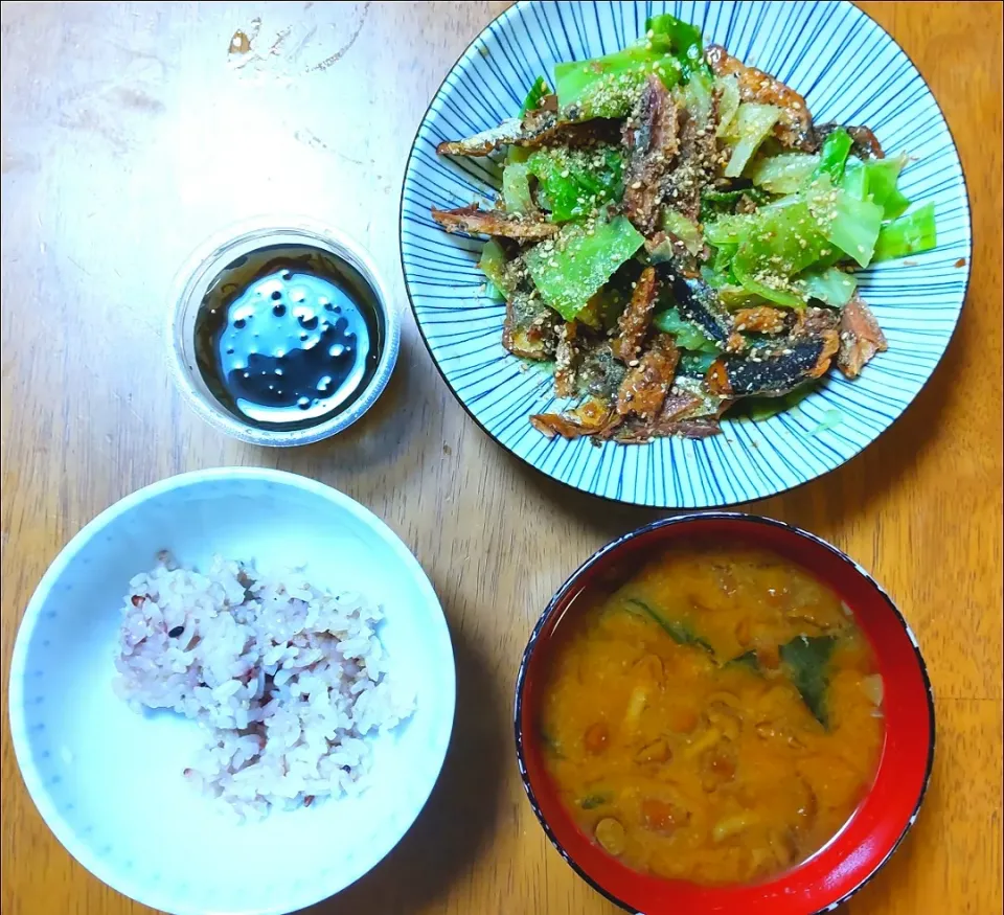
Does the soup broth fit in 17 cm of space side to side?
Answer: Yes.
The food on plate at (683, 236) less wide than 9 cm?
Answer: No.
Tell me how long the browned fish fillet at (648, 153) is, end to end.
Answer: 4.4 cm.
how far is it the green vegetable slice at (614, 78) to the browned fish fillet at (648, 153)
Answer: 2.5 cm.
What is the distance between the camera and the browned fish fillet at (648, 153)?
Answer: 41.2 cm.
